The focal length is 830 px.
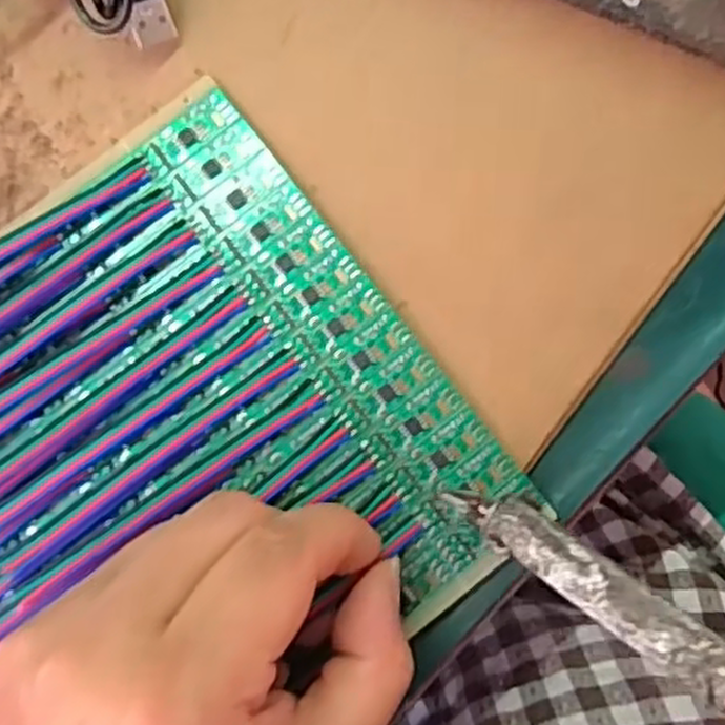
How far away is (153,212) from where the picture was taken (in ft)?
0.836

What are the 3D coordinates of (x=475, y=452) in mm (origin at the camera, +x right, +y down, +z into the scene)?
(34, 25, 241)

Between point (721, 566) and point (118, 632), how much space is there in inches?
10.75

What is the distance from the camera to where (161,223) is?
0.833ft

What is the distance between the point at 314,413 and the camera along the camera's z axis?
0.808ft

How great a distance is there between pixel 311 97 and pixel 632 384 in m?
0.129

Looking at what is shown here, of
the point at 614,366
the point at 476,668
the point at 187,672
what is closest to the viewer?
the point at 187,672

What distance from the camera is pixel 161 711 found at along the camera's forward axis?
17.7 cm

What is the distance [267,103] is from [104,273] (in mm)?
69

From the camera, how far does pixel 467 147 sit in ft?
0.810

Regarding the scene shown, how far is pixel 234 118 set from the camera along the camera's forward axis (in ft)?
0.822

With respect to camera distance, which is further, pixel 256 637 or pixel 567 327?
pixel 567 327

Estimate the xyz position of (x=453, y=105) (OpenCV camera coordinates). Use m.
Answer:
(0.029, -0.079, 0.247)

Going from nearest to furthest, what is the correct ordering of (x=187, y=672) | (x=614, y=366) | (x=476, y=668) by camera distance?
(x=187, y=672)
(x=614, y=366)
(x=476, y=668)

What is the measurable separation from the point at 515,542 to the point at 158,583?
0.080m

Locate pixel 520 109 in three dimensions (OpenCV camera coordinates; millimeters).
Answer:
(49, -78, 244)

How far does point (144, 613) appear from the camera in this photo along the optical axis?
19.0 centimetres

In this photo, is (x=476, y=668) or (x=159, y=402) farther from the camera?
(x=476, y=668)

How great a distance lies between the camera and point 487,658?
0.341 metres

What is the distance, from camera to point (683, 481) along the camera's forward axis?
37.5 cm

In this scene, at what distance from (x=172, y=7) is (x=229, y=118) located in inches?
1.55

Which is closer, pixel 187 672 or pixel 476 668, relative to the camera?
pixel 187 672
